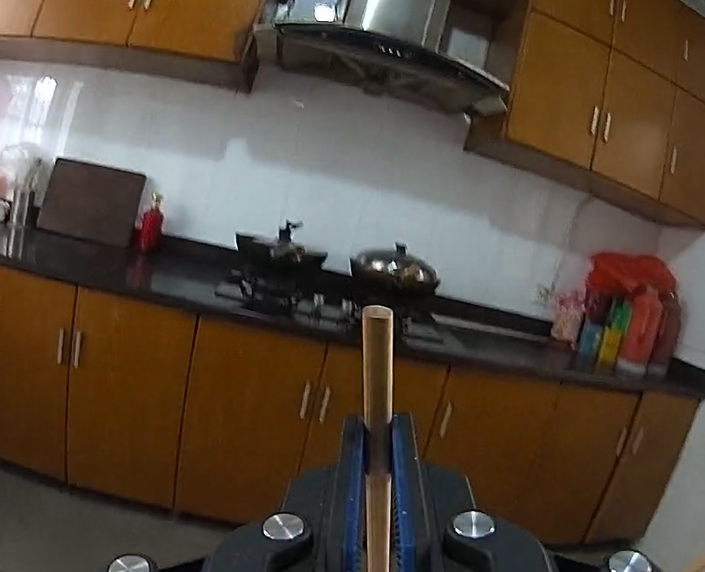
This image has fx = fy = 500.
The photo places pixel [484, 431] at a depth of 1.5 m.
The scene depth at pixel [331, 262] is 1.9 m.
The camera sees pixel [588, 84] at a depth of 1.6 m.
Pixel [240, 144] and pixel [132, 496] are 1.3 m apart.
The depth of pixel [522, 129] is 1.6 m.
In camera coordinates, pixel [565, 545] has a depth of 1.6 m.
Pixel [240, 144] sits 1.8 m from the camera.
